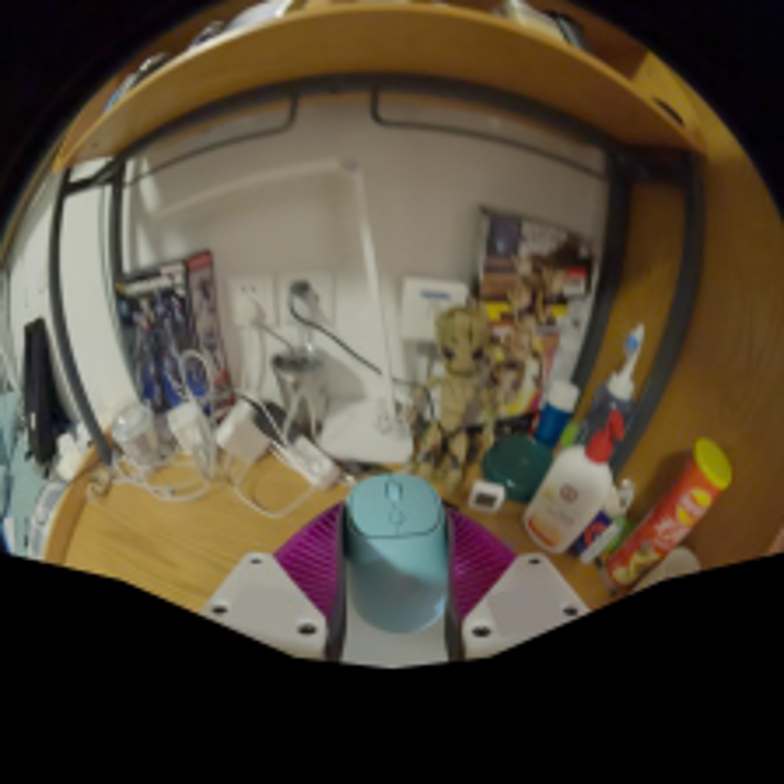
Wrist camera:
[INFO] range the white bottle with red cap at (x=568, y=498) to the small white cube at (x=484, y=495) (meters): 0.120
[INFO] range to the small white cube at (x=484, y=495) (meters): 0.372
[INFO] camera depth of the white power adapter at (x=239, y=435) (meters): 0.393
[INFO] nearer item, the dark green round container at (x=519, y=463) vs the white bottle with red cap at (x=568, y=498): white bottle with red cap
